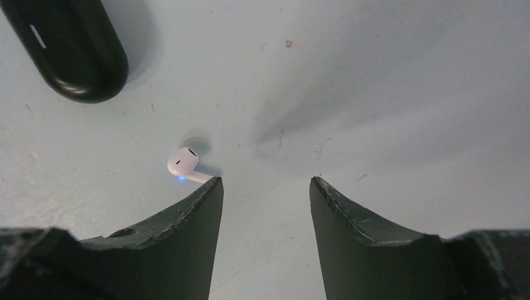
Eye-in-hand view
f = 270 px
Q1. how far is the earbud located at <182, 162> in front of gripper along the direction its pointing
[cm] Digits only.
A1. 1.9

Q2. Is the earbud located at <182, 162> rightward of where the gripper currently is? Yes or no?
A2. no

